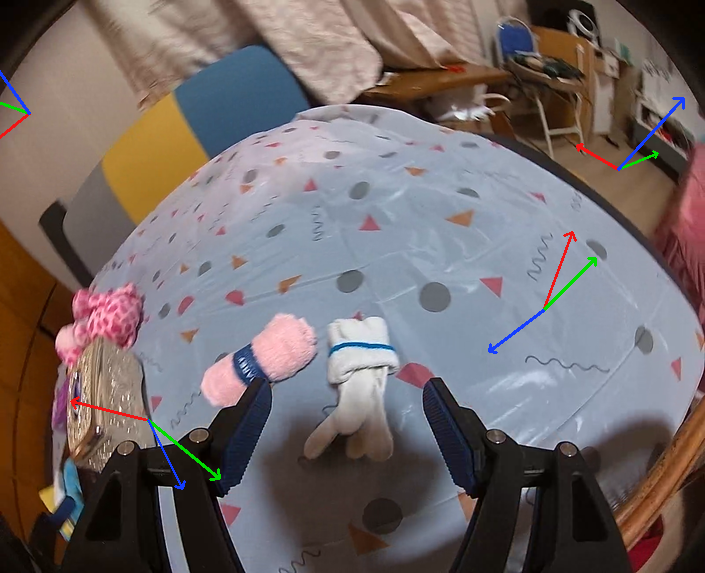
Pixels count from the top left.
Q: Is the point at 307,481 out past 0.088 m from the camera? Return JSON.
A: {"answer": true}
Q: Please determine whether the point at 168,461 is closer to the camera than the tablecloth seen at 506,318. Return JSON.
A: {"answer": true}
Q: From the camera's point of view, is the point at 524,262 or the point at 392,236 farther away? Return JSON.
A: {"answer": "point at 392,236"}
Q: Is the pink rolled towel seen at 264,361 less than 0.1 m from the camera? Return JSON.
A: {"answer": false}
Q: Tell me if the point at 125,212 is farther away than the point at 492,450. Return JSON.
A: {"answer": true}
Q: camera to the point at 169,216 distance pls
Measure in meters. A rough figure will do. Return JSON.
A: {"answer_m": 0.61}
